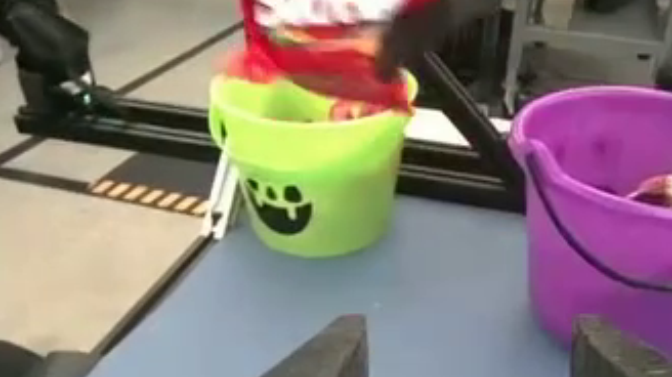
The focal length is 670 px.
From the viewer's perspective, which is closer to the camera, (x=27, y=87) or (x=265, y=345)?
(x=265, y=345)

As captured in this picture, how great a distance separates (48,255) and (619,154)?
1.800m

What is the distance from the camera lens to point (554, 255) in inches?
14.28

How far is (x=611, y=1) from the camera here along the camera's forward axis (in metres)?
3.019

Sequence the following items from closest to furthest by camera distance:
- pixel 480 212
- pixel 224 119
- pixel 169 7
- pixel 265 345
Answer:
pixel 265 345 < pixel 224 119 < pixel 480 212 < pixel 169 7

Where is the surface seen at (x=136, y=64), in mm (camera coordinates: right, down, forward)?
(-890, -555, 3155)

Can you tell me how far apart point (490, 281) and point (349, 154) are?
0.449 feet

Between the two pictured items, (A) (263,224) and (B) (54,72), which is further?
(B) (54,72)

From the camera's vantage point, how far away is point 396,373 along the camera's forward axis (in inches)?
15.42

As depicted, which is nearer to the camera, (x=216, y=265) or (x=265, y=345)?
(x=265, y=345)

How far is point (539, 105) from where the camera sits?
39.7 centimetres

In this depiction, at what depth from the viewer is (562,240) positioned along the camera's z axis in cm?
34.7

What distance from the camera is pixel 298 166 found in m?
0.443

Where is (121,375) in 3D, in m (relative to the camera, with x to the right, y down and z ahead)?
(-0.124, 0.110, 0.397)

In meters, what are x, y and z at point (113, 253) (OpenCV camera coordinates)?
(-0.614, 0.184, 1.929)

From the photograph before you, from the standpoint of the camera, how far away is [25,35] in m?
0.626

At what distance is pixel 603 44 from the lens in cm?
267.6

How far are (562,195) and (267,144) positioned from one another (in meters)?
0.196

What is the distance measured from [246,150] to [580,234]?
22.6 centimetres

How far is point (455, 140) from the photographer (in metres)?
0.620

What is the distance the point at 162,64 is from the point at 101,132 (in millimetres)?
2604

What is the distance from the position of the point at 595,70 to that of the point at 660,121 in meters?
2.734

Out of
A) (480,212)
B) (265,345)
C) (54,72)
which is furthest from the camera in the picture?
(54,72)
